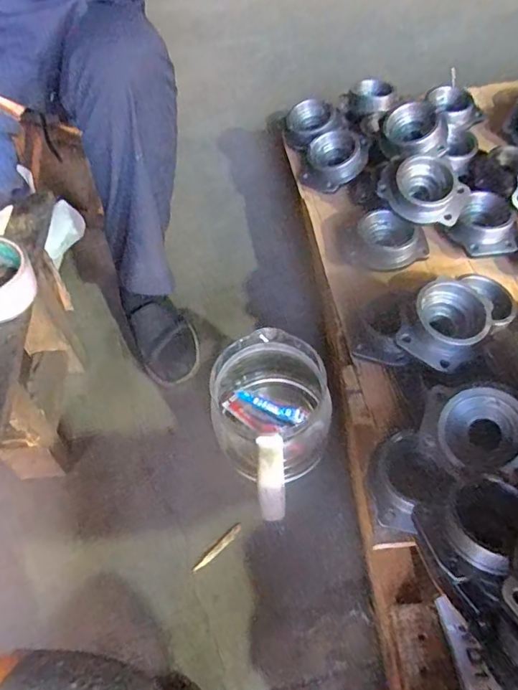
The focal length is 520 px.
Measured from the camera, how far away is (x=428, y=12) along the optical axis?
1478mm

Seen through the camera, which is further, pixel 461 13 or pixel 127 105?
pixel 461 13

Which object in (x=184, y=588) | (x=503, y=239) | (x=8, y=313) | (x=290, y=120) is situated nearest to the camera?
(x=8, y=313)

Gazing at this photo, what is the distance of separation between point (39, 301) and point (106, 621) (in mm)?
427

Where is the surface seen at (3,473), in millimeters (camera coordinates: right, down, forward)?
(-385, 193, 779)

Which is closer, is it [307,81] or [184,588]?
[184,588]

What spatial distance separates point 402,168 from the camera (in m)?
0.754

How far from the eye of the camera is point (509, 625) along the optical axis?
410 millimetres

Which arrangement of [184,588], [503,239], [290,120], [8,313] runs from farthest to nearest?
[290,120] > [503,239] > [184,588] > [8,313]

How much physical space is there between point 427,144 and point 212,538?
0.664 m

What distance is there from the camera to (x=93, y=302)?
0.946 meters

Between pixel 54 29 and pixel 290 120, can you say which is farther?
pixel 290 120

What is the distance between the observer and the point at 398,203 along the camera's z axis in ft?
2.480

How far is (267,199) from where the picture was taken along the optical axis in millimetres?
1105

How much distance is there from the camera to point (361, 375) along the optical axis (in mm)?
683

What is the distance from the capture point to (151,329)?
2.765ft

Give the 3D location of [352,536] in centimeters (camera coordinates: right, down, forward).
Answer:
(12.4, 25.3, 68.4)

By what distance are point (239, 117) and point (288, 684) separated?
3.632 feet

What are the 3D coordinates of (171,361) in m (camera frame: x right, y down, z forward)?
(-0.141, 0.027, 0.831)

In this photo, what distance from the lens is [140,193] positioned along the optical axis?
666 mm

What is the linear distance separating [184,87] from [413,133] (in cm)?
71.2

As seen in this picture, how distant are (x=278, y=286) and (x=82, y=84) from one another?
474mm

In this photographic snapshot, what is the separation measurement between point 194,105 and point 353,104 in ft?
1.688
